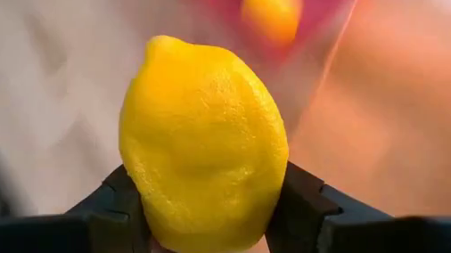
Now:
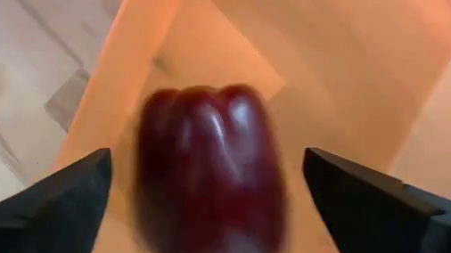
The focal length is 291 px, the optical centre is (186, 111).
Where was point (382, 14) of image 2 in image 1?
[446, 113]
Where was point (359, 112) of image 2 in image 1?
[447, 177]
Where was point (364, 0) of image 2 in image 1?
[431, 104]
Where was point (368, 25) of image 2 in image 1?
[438, 119]
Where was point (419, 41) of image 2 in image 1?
out of view
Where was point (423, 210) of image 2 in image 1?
on the gripper
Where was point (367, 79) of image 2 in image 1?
[447, 154]
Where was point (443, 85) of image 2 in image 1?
out of view
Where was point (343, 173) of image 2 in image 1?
on the gripper
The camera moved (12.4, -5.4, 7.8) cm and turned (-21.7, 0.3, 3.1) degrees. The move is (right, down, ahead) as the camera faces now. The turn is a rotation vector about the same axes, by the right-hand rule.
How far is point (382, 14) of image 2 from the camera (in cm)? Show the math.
Match in image 1: (446, 113)
Lens distortion: small
Corrected for the turn = (446, 113) rotated by (21.7, -0.3, -3.1) degrees = (461, -18)
Shift in x = 461 − 382 = 79 px
Pixels from centre = 461 − 186 = 275 px
Depth = (focal length × move right − pixels from centre × move ahead) / shift = (291 × 12.4 − 275 × 7.8) / 79 = (3608.4 − 2145) / 79 = 1463.4 / 79 = 18.5 cm
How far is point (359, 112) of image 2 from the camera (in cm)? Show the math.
Match in image 1: (447, 177)
Lens distortion: small
Corrected for the turn = (447, 177) rotated by (21.7, -0.3, -3.1) degrees = (443, 51)
Shift in x = 443 − 359 = 84 px
Pixels from centre = 443 − 186 = 257 px
Depth = (focal length × move right − pixels from centre × move ahead) / shift = (291 × 12.4 − 257 × 7.8) / 84 = (3608.4 − 2004.6) / 84 = 1603.8 / 84 = 19.1 cm
